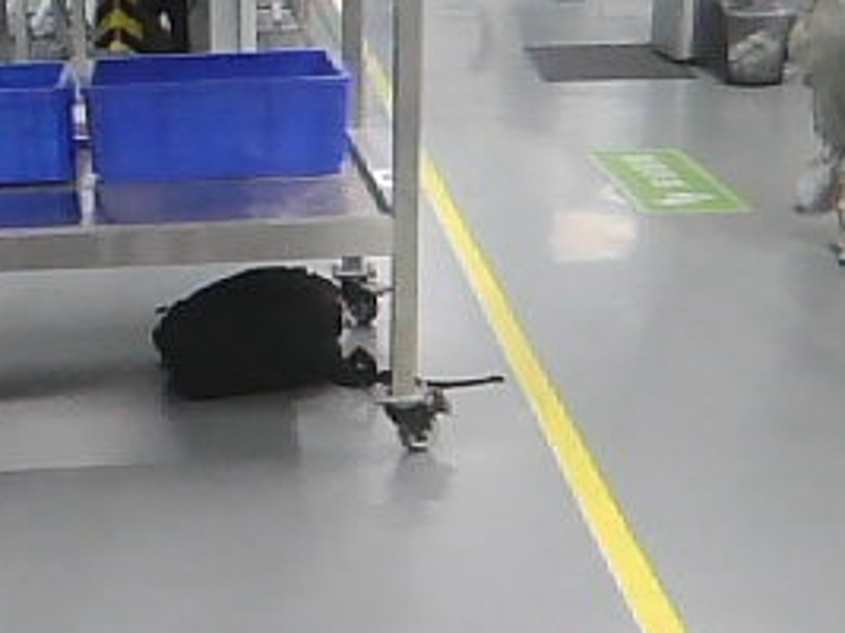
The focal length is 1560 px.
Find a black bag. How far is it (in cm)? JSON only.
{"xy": [264, 330], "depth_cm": 268.2}
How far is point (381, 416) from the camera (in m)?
2.60
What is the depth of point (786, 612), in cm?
197.0
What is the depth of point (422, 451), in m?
2.47
